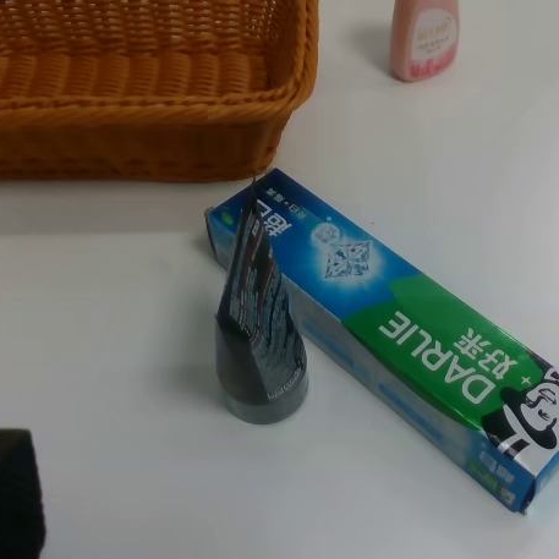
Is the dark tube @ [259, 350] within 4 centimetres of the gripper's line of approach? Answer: No.
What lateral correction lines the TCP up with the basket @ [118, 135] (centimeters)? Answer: 11.8 to the left
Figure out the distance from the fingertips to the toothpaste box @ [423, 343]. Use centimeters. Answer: 26.5
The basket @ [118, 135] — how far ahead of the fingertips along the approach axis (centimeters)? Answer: 35.7
